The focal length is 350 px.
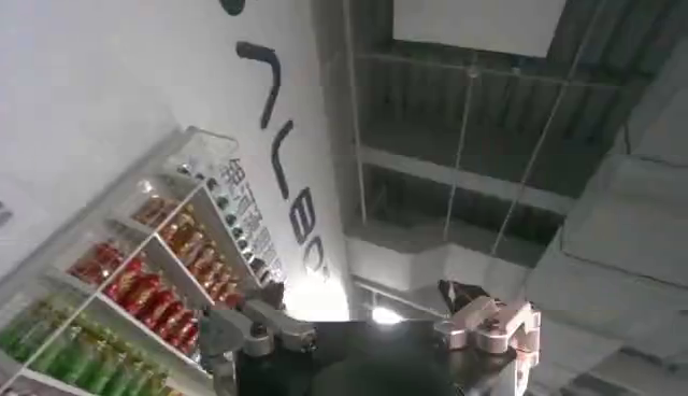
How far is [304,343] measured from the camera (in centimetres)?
13.6
